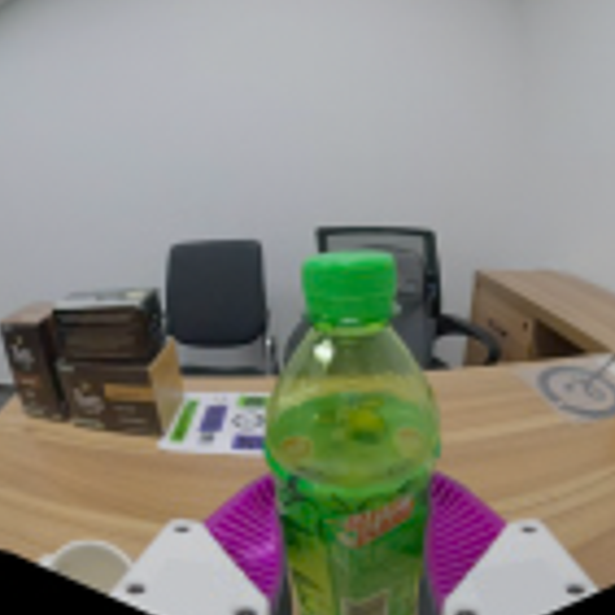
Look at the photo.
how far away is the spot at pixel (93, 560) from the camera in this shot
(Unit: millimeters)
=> About 177 millimeters from the camera.
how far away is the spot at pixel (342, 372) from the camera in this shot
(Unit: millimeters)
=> About 95 millimeters from the camera.
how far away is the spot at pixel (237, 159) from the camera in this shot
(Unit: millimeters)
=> About 1559 millimeters from the camera.
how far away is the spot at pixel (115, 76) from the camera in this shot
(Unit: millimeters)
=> About 1397 millimeters from the camera.
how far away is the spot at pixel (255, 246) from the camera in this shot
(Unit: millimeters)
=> About 1395 millimeters from the camera.
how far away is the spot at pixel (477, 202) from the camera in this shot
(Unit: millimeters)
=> About 1620 millimeters from the camera.
